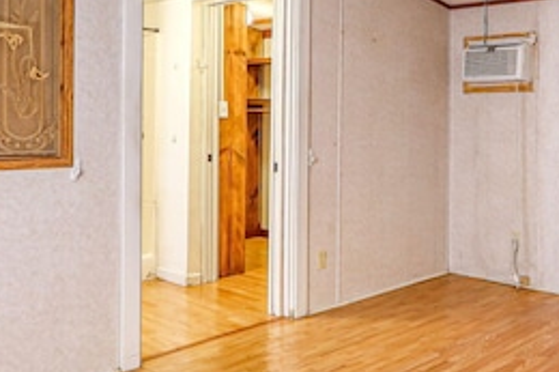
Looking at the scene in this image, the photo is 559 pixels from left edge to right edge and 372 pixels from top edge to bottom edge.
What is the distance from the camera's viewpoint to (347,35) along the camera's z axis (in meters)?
4.45

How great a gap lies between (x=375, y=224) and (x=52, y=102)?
7.83ft

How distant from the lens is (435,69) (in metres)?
5.14

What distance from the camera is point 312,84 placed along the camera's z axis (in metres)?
4.30

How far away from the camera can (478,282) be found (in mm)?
5070

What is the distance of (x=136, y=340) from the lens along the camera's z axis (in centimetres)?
369

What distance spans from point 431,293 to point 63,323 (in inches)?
99.8

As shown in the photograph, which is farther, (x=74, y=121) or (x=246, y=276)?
(x=246, y=276)

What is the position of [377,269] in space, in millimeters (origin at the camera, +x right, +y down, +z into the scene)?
(743, 614, 4849)

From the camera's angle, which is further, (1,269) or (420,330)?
(420,330)

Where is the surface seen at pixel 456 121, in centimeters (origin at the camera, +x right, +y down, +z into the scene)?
(149, -53, 525)

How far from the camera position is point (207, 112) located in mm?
5400

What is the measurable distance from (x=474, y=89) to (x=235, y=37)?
204 centimetres

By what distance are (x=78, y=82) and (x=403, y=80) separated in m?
2.44

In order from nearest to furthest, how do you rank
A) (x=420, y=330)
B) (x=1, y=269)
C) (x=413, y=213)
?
(x=1, y=269)
(x=420, y=330)
(x=413, y=213)

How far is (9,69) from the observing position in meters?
3.21

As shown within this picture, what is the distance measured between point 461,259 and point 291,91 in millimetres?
2196

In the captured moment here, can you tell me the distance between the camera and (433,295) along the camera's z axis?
4.78 meters

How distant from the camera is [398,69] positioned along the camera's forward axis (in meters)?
4.83

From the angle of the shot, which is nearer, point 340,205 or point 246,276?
point 340,205

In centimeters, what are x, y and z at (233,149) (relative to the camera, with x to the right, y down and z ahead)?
(-35, -32, 558)

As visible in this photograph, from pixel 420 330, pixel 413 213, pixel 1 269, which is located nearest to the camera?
pixel 1 269

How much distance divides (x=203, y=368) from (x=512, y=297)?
7.49 ft
